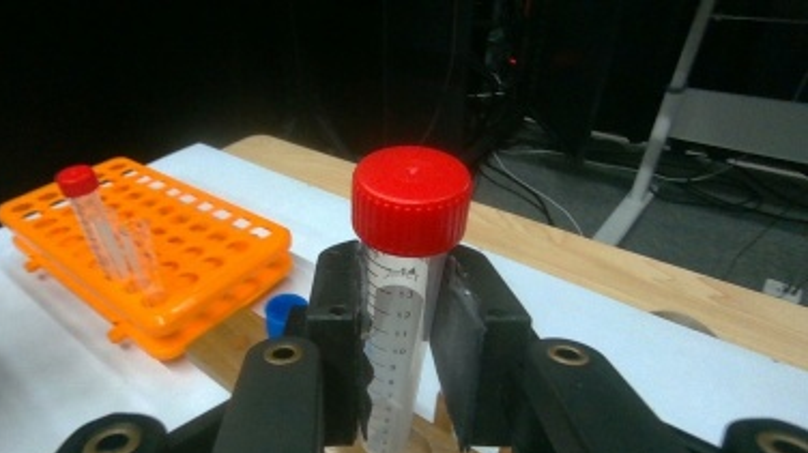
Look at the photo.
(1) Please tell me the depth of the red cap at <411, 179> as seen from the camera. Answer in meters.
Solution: 0.070 meters
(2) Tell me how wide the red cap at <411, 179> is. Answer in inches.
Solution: 0.7 inches
